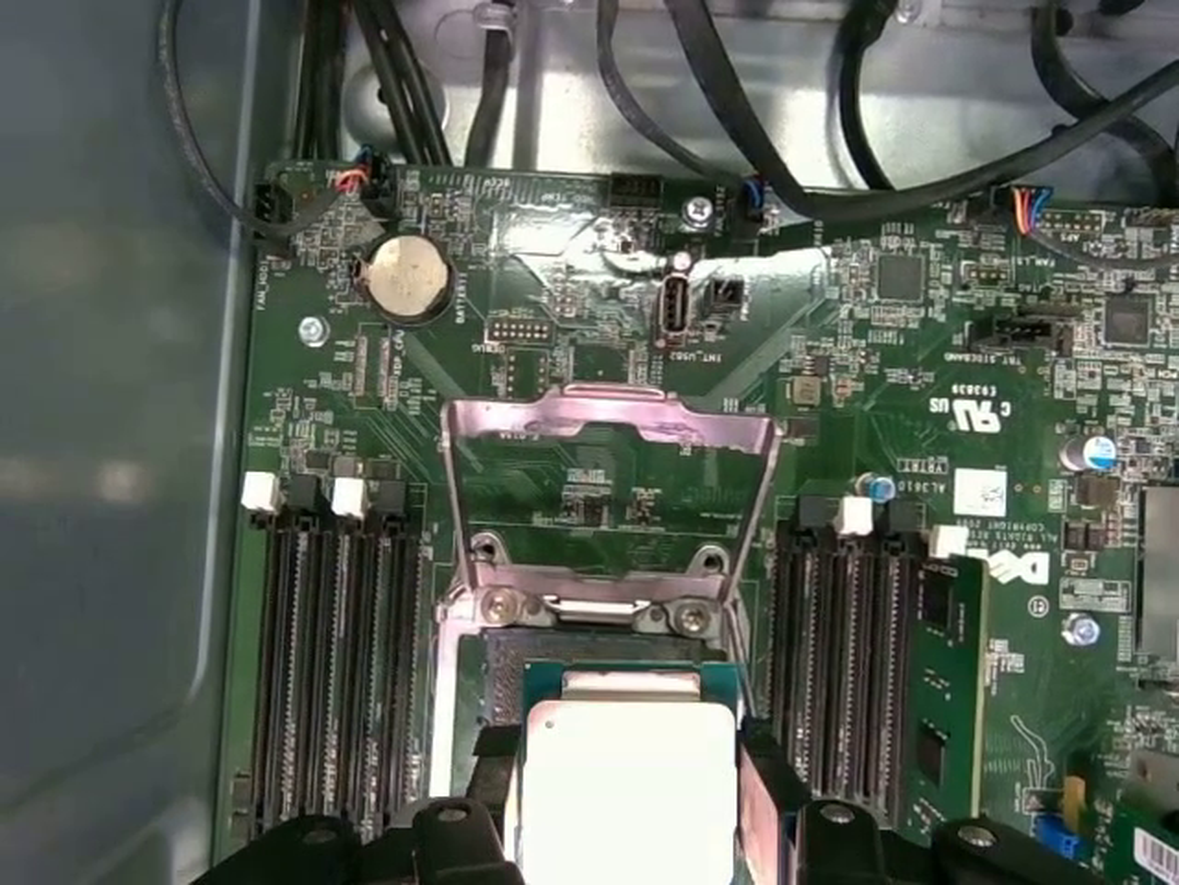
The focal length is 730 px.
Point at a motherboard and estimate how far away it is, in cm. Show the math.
Position in the image: (887, 437)
Edges: (244, 507), (1167, 536)
Span in the image = √((1167 − 244)² + (536 − 507)²) = 923 px
True span ≈ 21.9 cm
Distance = focal length × true span / span in the image = 730 × 21.9 / 923 = 17.3 cm
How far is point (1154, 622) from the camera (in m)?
0.176
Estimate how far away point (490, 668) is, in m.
0.177
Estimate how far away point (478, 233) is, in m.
0.184
